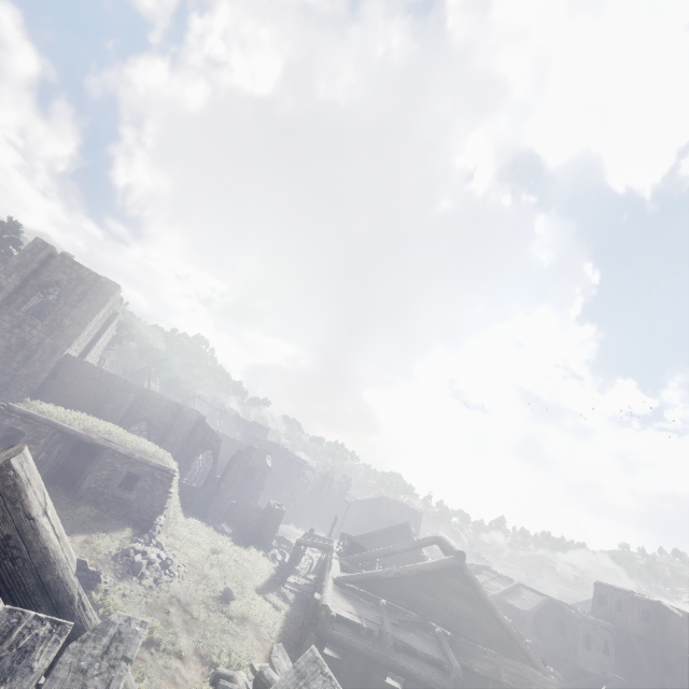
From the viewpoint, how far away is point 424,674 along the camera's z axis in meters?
10.8

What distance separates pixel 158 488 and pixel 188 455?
8802mm

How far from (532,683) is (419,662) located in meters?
5.09

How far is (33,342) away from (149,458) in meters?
13.1

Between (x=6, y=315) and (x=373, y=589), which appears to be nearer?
(x=373, y=589)

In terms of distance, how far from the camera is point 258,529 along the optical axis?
28094mm

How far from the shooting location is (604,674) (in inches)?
981

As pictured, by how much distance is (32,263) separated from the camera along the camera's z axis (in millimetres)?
23891

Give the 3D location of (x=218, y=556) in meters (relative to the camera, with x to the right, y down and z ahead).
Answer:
(-7.19, 12.03, 19.59)

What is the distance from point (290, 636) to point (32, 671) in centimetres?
1769

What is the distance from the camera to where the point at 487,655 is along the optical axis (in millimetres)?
12812

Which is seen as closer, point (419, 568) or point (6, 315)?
point (419, 568)

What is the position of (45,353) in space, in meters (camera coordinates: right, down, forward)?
(-20.22, 0.62, 23.31)

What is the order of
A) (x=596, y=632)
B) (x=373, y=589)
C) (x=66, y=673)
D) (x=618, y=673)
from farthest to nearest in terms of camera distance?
(x=618, y=673) → (x=596, y=632) → (x=373, y=589) → (x=66, y=673)

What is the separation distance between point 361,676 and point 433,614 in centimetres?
334

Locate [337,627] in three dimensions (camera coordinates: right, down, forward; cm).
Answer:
(-23, 923, 1126)

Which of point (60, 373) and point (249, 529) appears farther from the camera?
point (249, 529)

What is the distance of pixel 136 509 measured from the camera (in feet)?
57.4

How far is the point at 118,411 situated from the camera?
2473 centimetres

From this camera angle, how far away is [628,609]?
29844 millimetres

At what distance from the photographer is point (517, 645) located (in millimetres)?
12953

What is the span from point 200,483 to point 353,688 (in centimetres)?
3133

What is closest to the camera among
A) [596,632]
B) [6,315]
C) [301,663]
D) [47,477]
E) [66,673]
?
[66,673]
